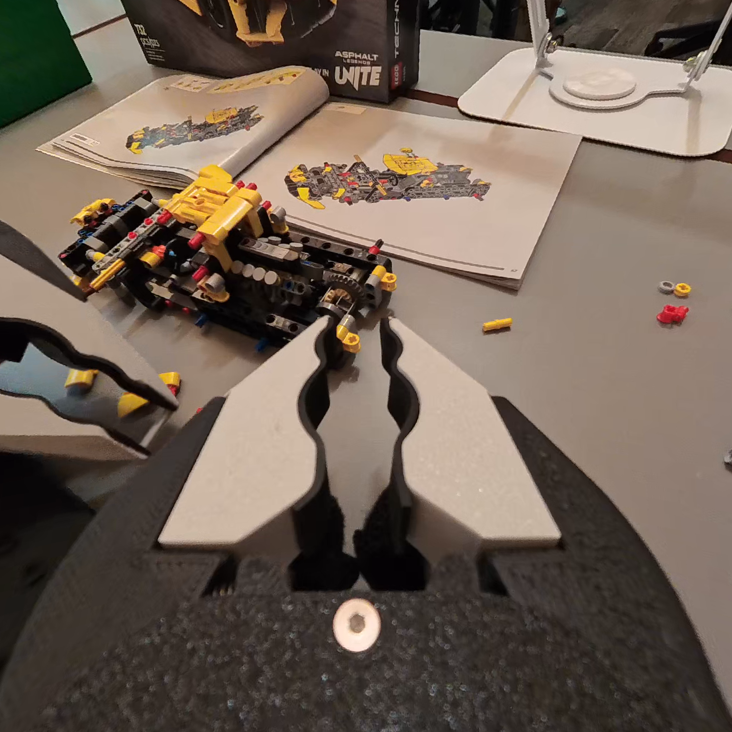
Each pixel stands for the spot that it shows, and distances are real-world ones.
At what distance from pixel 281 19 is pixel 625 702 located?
53.3 cm

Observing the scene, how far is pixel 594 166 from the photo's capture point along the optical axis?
1.002 ft

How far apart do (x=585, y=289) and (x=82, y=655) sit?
0.269 metres

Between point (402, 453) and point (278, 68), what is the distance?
1.618 feet

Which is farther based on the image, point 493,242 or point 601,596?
point 493,242

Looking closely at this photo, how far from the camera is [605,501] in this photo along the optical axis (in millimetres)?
70

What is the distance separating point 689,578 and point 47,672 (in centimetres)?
20.2

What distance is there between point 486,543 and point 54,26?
70.8 centimetres

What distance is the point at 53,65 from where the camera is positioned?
1.542ft

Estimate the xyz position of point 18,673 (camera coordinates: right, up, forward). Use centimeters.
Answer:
(-4.4, -3.9, 4.9)

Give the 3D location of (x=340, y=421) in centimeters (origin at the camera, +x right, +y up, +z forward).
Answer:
(-1.3, -2.9, 20.4)

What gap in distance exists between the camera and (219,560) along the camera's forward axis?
0.201ft

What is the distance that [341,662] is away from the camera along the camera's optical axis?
4.7 cm

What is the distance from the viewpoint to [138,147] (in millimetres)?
389

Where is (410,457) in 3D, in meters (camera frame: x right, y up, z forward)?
(0.009, -0.019, 0.079)

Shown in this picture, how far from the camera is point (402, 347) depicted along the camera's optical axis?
0.115 meters

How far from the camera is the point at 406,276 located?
259 millimetres

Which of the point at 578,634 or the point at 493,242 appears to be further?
the point at 493,242

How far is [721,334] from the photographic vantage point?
211 millimetres

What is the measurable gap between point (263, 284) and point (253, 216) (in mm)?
44
